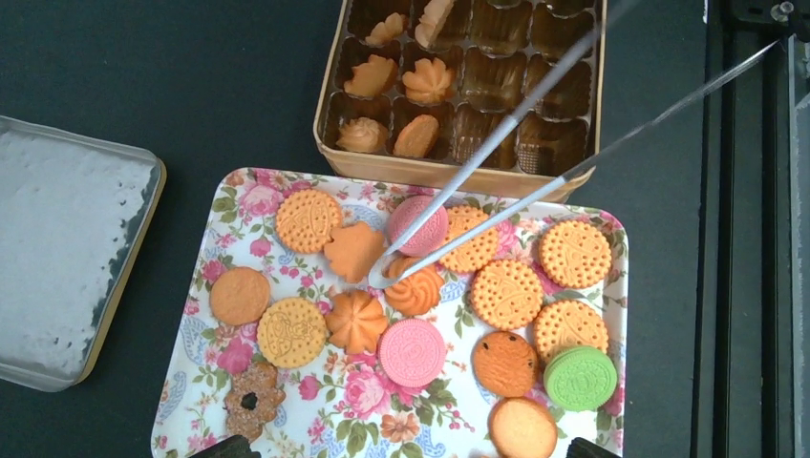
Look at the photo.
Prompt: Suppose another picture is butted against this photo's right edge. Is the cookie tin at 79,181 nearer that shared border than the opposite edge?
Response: no

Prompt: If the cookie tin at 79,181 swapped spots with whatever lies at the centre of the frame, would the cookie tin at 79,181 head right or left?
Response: right

